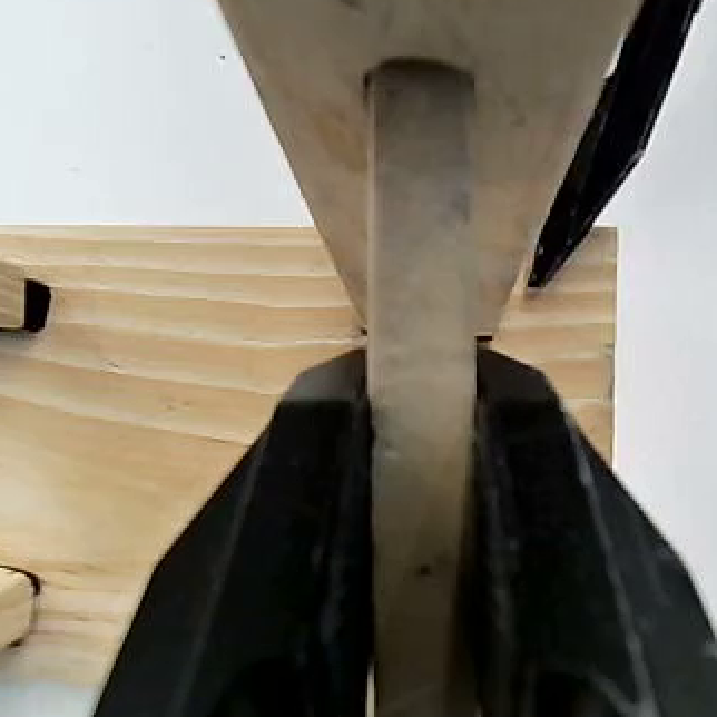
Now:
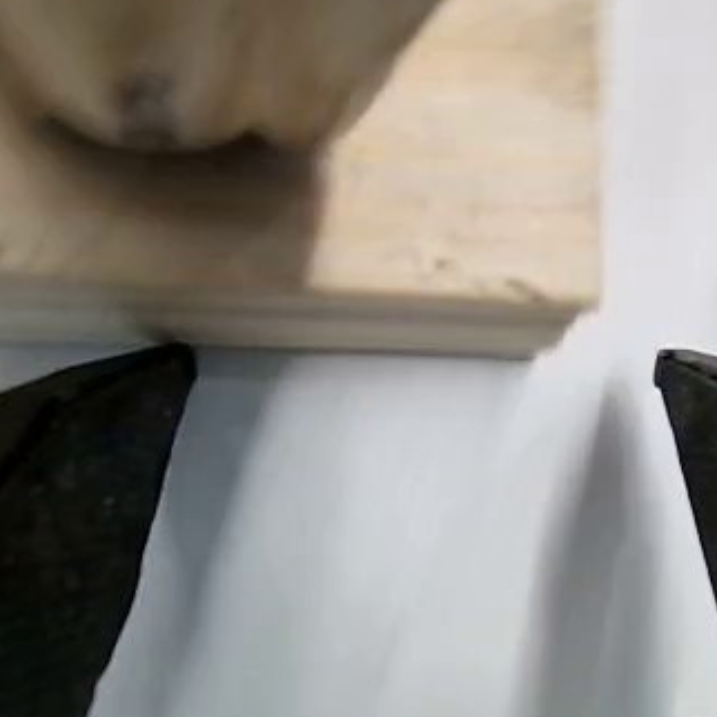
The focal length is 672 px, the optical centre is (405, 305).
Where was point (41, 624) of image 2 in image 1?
on the gripper
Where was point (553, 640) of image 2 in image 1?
out of view
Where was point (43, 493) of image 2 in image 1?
on the gripper
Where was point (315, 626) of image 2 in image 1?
out of view
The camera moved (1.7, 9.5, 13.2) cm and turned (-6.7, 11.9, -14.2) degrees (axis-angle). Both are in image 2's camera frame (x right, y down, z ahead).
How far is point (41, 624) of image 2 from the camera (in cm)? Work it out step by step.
In image 1: it moves with the camera, so can't triangulate
Estimated depth ≈ 6.3 cm
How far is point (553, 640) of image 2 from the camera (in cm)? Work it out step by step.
In image 1: out of view, so can't triangulate
Estimated depth ≈ 9.7 cm
